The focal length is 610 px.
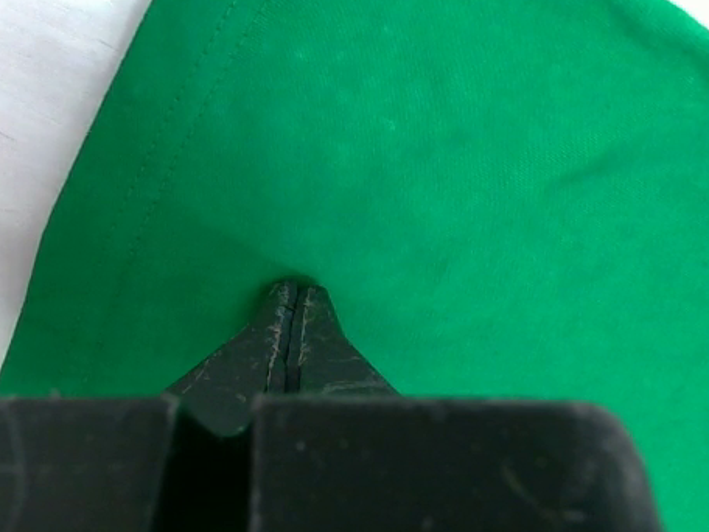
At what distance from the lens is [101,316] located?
14.4cm

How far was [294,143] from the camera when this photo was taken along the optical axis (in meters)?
0.137

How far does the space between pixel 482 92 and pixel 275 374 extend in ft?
0.270

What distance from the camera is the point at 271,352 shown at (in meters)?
0.099

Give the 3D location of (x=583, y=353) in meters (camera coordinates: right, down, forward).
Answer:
(0.059, 0.022, 0.161)

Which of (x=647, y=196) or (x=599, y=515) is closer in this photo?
(x=599, y=515)

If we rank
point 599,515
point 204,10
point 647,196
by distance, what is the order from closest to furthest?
point 599,515 < point 204,10 < point 647,196

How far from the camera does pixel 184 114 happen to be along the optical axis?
0.133 meters

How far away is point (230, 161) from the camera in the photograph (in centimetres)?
13.7

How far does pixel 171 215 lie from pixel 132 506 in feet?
0.368

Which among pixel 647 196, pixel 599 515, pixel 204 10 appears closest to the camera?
pixel 599 515

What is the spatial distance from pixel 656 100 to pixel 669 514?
0.377 ft

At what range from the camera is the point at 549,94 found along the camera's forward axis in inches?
5.49

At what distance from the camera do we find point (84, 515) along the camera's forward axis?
31 mm

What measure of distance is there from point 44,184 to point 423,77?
3.51 inches

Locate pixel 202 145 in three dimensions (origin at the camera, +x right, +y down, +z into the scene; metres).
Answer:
(-0.034, -0.027, 0.135)

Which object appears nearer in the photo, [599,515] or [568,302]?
[599,515]

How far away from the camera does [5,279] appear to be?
0.138m

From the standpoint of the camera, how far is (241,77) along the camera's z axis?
0.433 ft

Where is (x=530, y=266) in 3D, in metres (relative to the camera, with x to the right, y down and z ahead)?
(0.043, 0.000, 0.151)

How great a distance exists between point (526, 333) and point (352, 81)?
7.6cm

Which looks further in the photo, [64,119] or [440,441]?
[64,119]

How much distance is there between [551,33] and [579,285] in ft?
0.199
